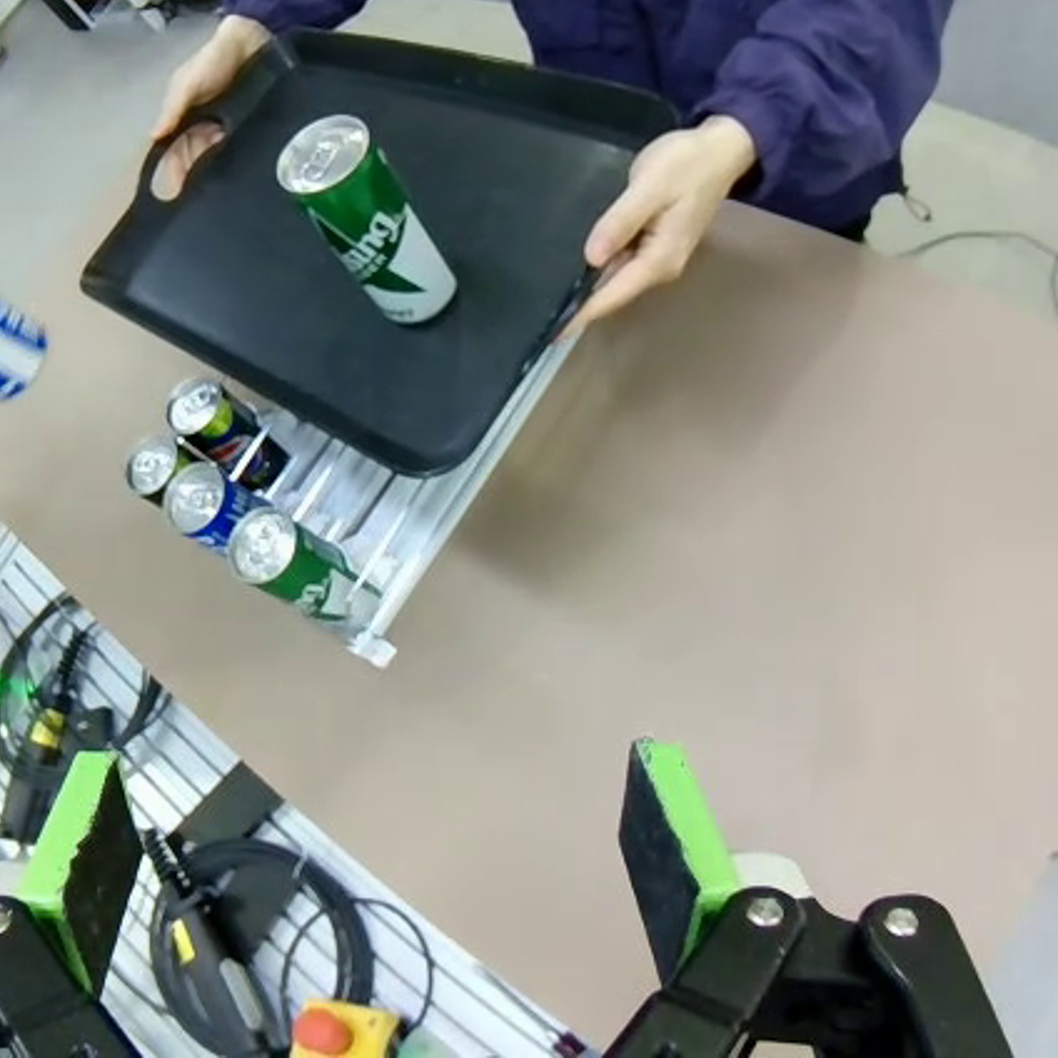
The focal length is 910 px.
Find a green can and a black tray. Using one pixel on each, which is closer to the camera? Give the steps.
Green can: pixel (333, 165), depth ~ 44.9 cm
Black tray: pixel (510, 158), depth ~ 57.7 cm
Depths: 44.9 < 57.7
Closer: green can
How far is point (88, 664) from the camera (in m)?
0.981
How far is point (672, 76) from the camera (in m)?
0.696
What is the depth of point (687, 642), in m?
0.579
